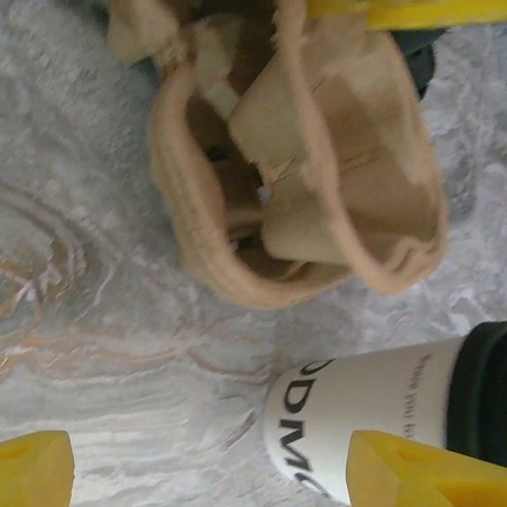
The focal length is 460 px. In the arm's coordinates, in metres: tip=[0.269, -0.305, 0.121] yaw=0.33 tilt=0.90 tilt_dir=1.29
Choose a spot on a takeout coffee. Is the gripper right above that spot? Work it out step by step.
Takeout coffee: pixel (386, 406)
Going straight down, the gripper lands at: (48, 430)
Gap right in the image ≈ 0.103 m
Gap up in the image ≈ 0.009 m
Image right, in the arm's axes = (cos(yaw), sin(yaw)) = (cos(0.33), sin(0.33)) = (0.946, 0.324)
Image up, in the arm's axes = (-sin(yaw), cos(yaw)) = (-0.324, 0.946)
Move = gap right × image right + gap up × image up = 0.103 × (0.946, 0.324) + 0.009 × (-0.324, 0.946) = (0.095, 0.042) m
Goal = tip + move = (0.269, -0.305) + (0.095, 0.042) = (0.364, -0.263) m
Distance to move = √(0.095² + 0.042²) = 0.104 m
Lined up (within 0.02 m)? 0.104 ≥ 0.02, so no
